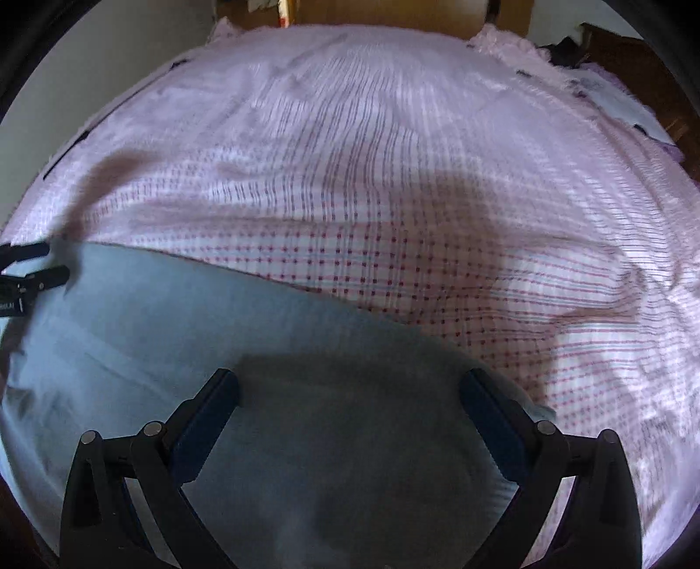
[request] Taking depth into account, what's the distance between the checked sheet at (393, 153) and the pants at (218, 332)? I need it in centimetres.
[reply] 15.5
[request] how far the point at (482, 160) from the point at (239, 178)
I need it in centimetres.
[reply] 17.5
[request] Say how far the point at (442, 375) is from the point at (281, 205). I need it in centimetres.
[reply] 12.0
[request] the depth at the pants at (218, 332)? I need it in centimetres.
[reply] 11.3
